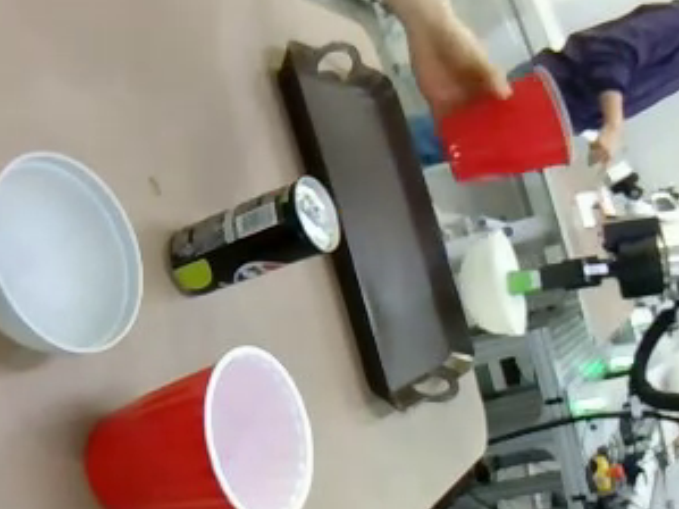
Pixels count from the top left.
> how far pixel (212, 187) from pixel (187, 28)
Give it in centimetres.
~15.4 centimetres.
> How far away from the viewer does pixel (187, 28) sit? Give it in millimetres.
~701 millimetres.
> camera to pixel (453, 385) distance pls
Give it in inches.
~37.5 inches.
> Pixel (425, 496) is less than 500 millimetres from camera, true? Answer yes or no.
No.
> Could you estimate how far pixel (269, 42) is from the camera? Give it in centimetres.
~83.2 centimetres.
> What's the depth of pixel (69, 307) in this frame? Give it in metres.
~0.454 metres.
